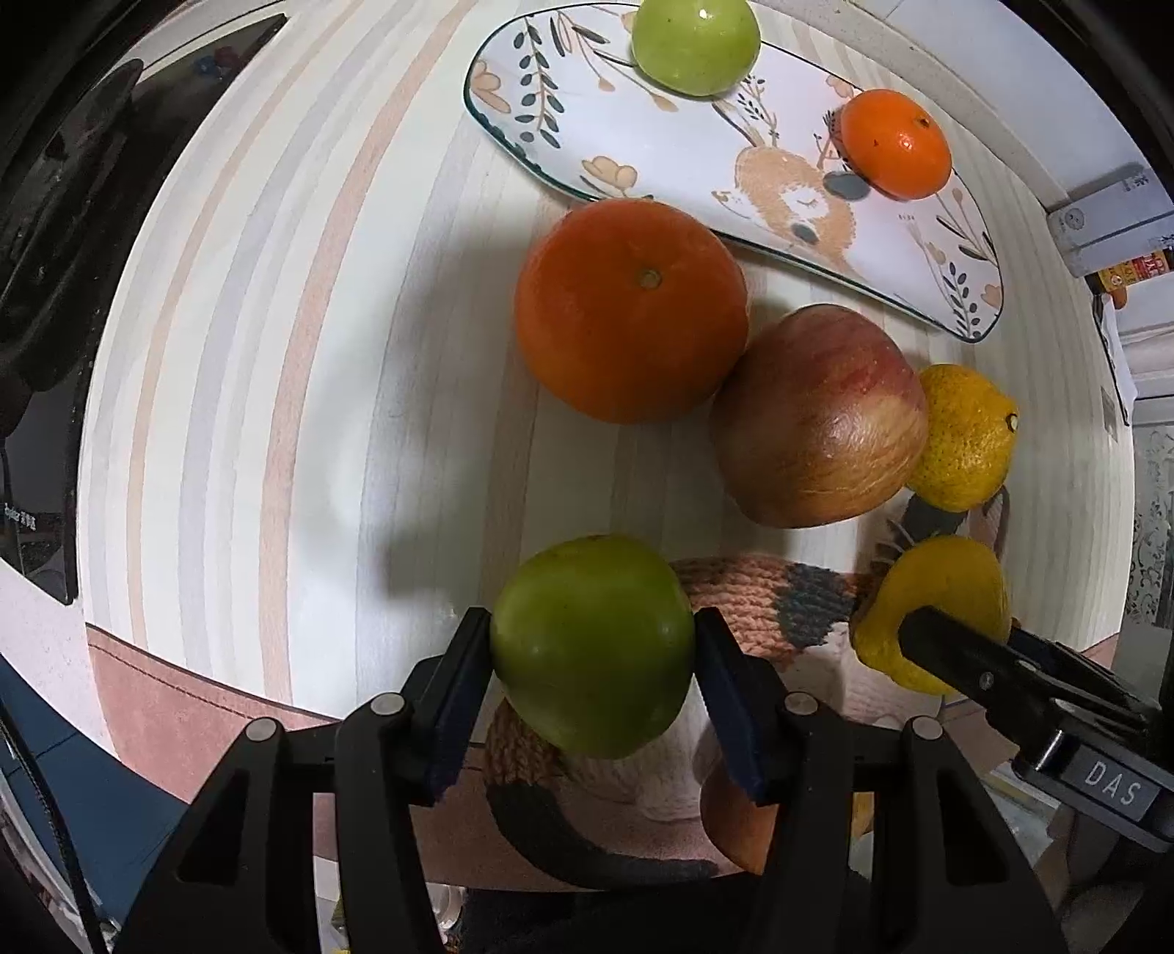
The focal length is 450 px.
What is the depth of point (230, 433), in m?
0.123
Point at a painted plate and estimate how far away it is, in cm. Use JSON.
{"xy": [752, 164], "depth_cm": 14.4}
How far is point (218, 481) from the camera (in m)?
0.123
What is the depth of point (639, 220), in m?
0.096
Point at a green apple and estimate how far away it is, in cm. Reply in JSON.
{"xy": [593, 621], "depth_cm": 9.5}
